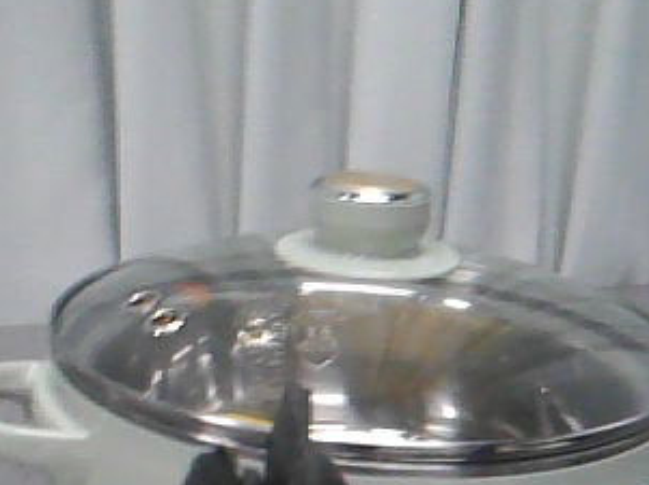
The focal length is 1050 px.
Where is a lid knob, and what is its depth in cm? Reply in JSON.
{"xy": [367, 214], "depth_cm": 37.7}
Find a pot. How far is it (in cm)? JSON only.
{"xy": [525, 468], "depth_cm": 30.7}
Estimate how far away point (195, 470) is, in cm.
12.0
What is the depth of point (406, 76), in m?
0.856
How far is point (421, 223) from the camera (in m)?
0.389
